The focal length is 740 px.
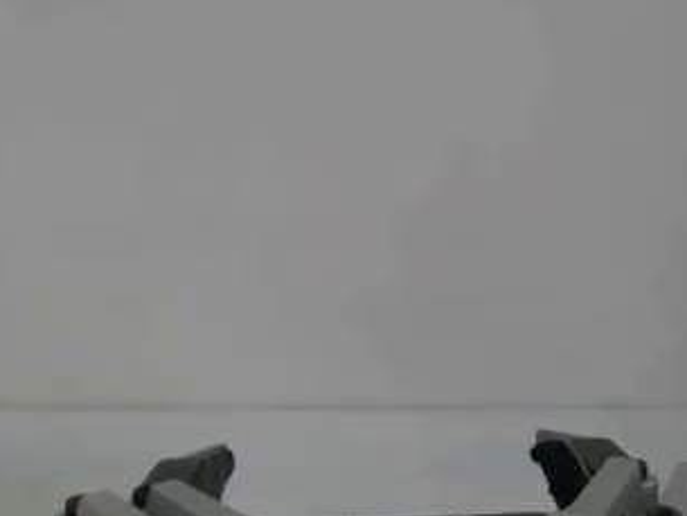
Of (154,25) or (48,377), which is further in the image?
(48,377)

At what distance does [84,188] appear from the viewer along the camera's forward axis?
0.572 meters

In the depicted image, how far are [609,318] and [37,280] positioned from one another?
45.0cm

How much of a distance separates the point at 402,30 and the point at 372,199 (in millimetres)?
122

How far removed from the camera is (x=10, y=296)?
59.5cm

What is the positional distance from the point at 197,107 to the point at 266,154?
6.2cm

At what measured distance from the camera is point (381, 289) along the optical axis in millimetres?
573

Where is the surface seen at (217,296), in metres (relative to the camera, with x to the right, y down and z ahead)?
(-0.099, 0.031, 0.583)

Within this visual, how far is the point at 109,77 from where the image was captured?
554 mm

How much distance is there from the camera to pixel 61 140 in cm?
56.6

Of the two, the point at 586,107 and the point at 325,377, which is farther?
the point at 325,377

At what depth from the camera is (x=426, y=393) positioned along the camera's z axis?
23.19 inches

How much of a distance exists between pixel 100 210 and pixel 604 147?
0.382 metres

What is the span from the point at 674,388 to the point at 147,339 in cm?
41.9

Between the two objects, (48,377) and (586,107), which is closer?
(586,107)

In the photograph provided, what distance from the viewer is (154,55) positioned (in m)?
0.549

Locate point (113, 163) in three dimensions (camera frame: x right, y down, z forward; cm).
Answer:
(-17.5, -7.1, 56.7)

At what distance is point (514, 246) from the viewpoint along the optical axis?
0.559 meters

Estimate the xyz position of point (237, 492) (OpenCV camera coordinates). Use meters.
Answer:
(-0.066, 0.147, 0.460)

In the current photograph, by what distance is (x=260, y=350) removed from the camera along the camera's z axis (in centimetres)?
59.0

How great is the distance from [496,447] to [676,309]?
180mm
